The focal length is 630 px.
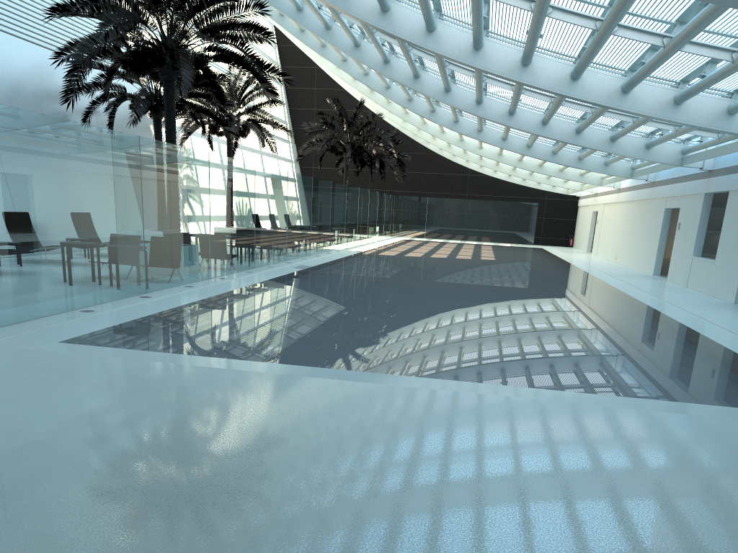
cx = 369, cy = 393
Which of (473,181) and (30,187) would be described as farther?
(473,181)

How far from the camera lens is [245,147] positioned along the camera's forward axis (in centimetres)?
3340

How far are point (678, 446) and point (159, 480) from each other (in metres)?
3.91

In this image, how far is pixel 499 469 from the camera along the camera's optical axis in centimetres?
433

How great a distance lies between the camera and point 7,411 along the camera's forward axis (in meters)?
4.92

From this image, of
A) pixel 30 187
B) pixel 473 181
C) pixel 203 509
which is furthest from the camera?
pixel 473 181

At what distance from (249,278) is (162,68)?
15.4 feet

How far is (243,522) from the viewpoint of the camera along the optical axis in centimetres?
342

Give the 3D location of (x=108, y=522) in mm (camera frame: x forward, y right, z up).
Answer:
(3343, -1386, -687)

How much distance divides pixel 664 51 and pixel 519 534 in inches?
336

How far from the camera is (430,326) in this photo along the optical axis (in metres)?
9.90

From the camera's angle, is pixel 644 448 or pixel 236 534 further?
pixel 644 448

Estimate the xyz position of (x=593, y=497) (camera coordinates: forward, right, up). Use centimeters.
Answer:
(398, 142, -66)

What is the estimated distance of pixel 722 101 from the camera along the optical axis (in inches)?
449

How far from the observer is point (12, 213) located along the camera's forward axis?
790cm

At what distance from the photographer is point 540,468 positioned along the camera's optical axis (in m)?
4.40

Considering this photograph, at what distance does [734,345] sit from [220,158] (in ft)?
35.4

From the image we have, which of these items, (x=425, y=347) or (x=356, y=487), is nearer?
(x=356, y=487)

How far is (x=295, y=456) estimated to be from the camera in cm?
437

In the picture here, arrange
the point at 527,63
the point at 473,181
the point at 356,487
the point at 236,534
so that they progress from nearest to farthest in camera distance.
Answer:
1. the point at 236,534
2. the point at 356,487
3. the point at 527,63
4. the point at 473,181

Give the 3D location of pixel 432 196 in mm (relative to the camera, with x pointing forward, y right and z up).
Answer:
(42183, 4282, 13196)

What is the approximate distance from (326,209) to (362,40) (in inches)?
267

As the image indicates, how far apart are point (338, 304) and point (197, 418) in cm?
695
